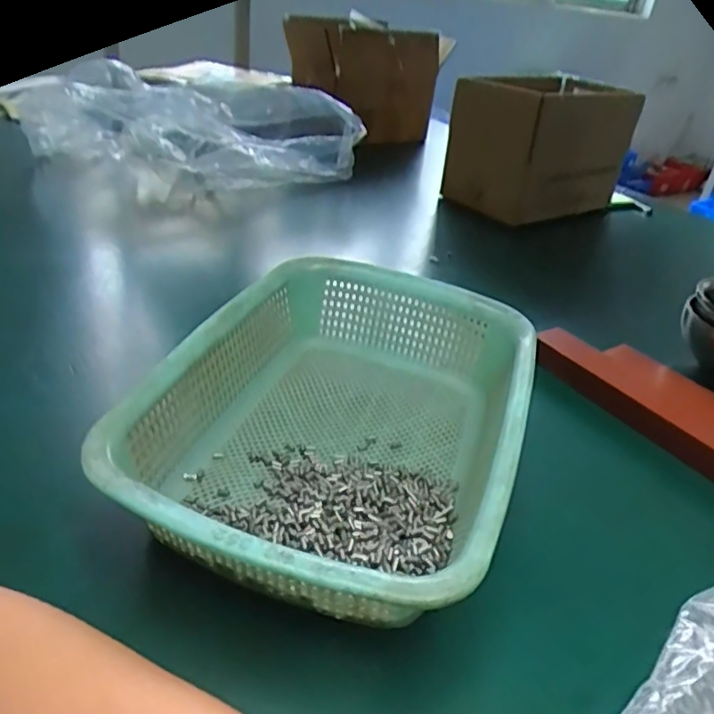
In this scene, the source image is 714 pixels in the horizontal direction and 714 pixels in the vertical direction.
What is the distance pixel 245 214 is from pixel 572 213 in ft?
1.791

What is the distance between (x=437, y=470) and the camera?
1.371 ft

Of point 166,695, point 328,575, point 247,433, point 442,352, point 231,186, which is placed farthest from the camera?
point 231,186

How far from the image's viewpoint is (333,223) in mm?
1151

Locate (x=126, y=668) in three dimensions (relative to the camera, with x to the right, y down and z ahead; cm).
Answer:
(-8.8, 11.9, 22.3)

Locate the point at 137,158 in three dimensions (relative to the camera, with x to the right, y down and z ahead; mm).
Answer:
(-382, -345, 1017)

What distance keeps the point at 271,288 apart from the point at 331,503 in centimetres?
18.9

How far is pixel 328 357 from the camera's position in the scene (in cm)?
52.5

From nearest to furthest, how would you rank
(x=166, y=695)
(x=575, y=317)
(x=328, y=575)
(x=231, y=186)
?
(x=166, y=695) → (x=328, y=575) → (x=231, y=186) → (x=575, y=317)

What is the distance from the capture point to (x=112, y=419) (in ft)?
1.068

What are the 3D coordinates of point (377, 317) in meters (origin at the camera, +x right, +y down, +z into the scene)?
(0.018, -0.035, 0.509)

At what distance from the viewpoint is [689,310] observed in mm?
598

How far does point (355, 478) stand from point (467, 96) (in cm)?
67.6

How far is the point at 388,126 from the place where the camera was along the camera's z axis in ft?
3.994

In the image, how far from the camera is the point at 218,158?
0.912 metres

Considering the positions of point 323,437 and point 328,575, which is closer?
point 328,575

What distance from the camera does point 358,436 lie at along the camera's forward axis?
17.67 inches

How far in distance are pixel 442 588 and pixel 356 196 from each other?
937mm

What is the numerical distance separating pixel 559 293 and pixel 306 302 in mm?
660

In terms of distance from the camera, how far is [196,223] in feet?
3.147

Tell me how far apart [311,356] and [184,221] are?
54.1cm

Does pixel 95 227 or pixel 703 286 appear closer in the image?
pixel 703 286

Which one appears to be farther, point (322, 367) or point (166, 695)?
point (322, 367)
